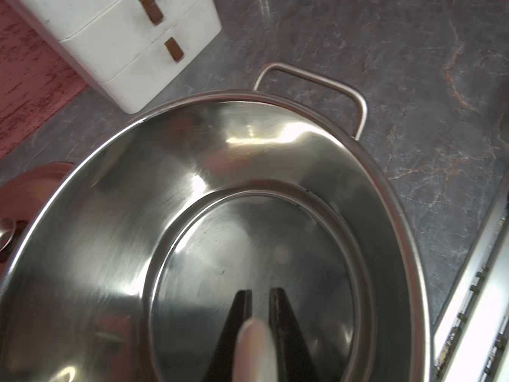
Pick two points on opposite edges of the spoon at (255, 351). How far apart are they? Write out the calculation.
Actual size ≈ 1.1 cm
Endpoints: (234, 351), (275, 351)
Size in pixels = 275 − 234 = 41 px
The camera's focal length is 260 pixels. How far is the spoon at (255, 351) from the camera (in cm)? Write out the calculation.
Distance = focal length × actual size ÷ size in pixels = 260 × 1.1 ÷ 41 = 7.0 cm
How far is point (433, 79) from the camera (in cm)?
38.0
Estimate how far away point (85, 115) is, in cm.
51.7
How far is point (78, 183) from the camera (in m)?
0.210
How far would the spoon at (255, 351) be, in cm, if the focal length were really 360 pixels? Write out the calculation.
Distance = focal length × actual size ÷ size in pixels = 360 × 1.1 ÷ 41 = 9.7 cm
